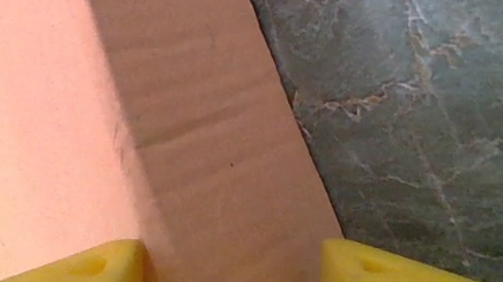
> How far is the box near (102,103) from where the fingertips are? A rough figure will do. Don't use digits.
four centimetres
